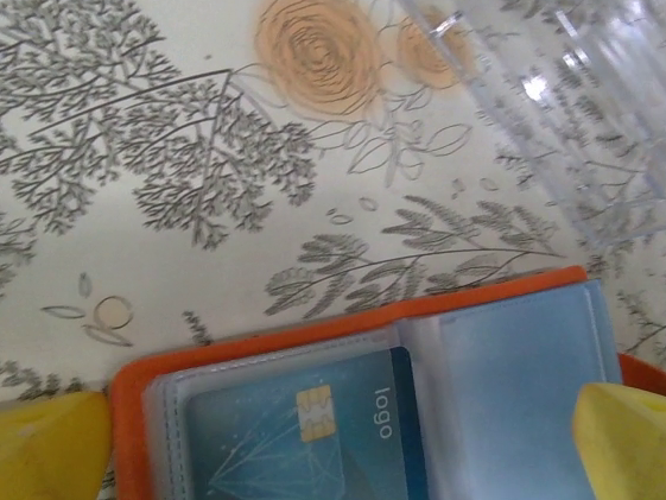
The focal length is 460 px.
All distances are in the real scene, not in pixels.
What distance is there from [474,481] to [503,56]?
14.1cm

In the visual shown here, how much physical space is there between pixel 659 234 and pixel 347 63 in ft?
0.498

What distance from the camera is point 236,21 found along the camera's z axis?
0.408ft

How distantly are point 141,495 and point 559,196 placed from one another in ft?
0.523

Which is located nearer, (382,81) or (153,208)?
(153,208)

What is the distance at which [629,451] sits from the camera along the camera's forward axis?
0.078 meters

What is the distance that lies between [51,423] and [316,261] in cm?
6.9

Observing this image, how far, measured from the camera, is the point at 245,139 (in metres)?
0.121

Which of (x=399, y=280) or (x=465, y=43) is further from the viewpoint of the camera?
(x=465, y=43)

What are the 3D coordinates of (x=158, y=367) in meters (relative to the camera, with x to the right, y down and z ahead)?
(-0.038, 0.026, 0.102)

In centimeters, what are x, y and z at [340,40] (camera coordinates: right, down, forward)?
(0.2, -6.3, 13.8)

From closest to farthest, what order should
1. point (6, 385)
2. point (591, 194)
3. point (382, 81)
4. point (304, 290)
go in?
point (6, 385) < point (304, 290) < point (382, 81) < point (591, 194)

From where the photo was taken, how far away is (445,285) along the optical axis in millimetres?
142

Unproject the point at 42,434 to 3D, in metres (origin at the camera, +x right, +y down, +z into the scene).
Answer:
(-0.047, 0.030, 0.075)

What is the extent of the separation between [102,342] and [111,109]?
54 mm

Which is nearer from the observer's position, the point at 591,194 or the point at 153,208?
the point at 153,208

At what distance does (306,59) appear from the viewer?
0.433 ft

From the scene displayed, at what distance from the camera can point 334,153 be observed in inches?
5.18

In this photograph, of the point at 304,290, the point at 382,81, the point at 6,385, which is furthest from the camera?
the point at 382,81

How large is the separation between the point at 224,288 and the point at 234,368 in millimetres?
22

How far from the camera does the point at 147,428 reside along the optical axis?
0.318 ft

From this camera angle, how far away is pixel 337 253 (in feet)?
0.419

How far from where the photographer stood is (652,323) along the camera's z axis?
0.597 ft
